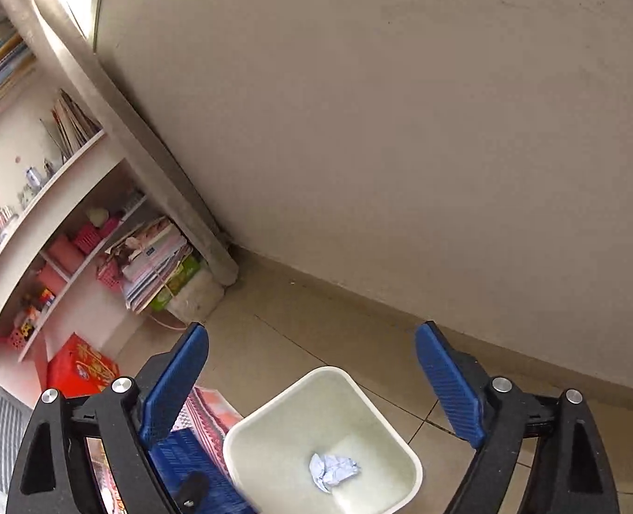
[request] Looking at this photo, is the spot at (491, 81) or the spot at (306, 427) farther from where the picture was taken?
A) the spot at (491, 81) B) the spot at (306, 427)
[reply] B
[request] How far back from the lens is the spot at (327, 483)?
A) 65.7cm B) 40.3cm C) 107.2cm
[reply] B
[request] How distant is the spot at (83, 123) from the spot at (484, 137)?
A) 43.1cm B) 70.8cm C) 116.1cm
[reply] C
[request] what depth is the spot at (126, 337) at
A) 115.2cm B) 30.5cm C) 59.3cm
[reply] A
